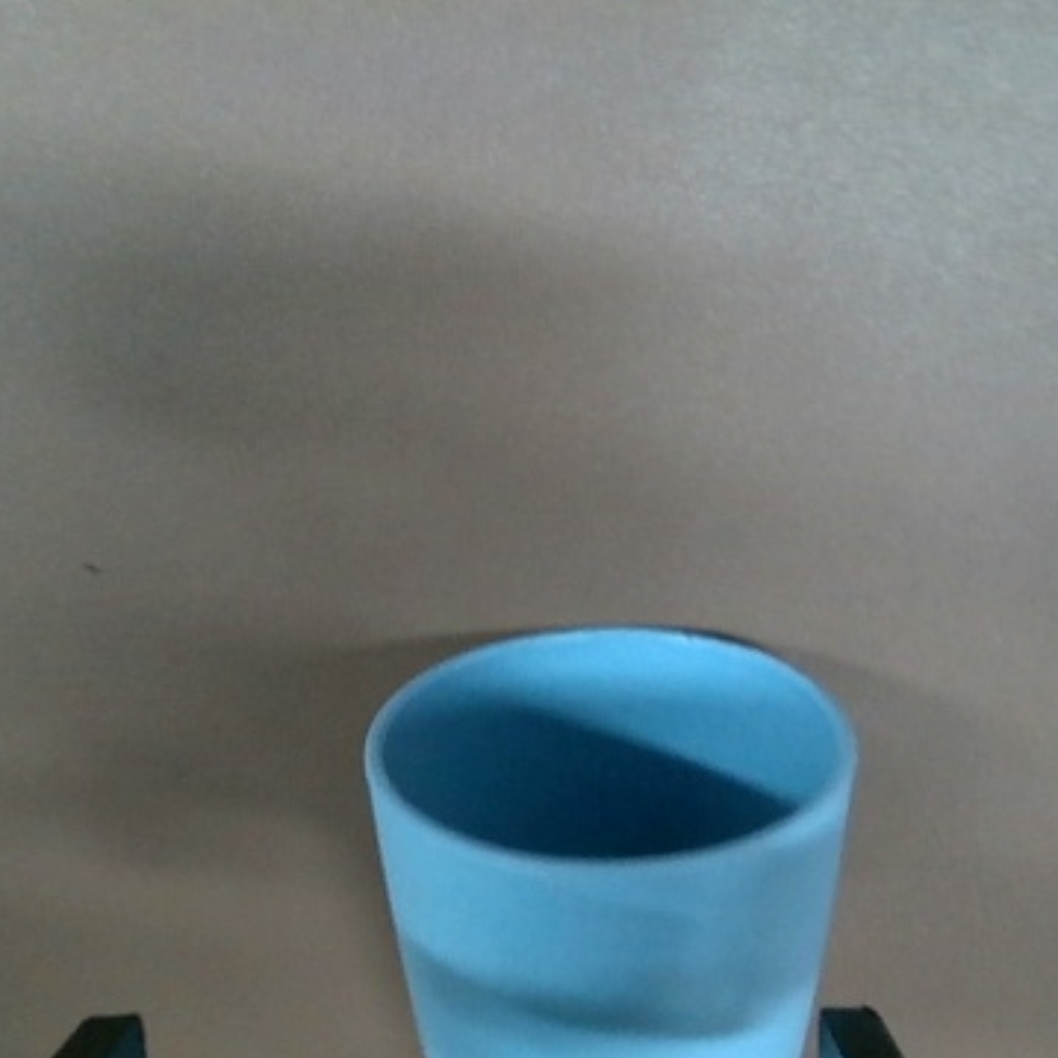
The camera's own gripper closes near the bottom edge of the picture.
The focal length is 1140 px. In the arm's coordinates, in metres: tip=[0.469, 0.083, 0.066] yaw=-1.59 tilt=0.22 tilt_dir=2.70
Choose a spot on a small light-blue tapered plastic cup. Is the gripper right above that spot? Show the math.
Small light-blue tapered plastic cup: at (608, 808)
Going straight down, the gripper lands at: (500, 969)
Offset right in the picture ≈ 0.015 m
Offset up in the picture ≈ 0.002 m
Picture right, in the arm's axes = (cos(yaw), sin(yaw)) = (cos(-1.59), sin(-1.59)) = (-0.019, -1.000)
Picture up, in the arm's axes = (-sin(yaw), cos(yaw)) = (1.000, -0.019)
Move = offset right * picture right + offset up * picture up = 0.015 * (-0.019, -1.000) + 0.002 * (1.000, -0.019) = (0.002, -0.015) m
Target = tip + move = (0.469, 0.083) + (0.002, -0.015) = (0.471, 0.068) m
Distance to move = sqrt(0.002^2 + (-0.015)^2) = 0.015 m
Lined up (within 0.02 m)? 0.015 < 0.02, so yes
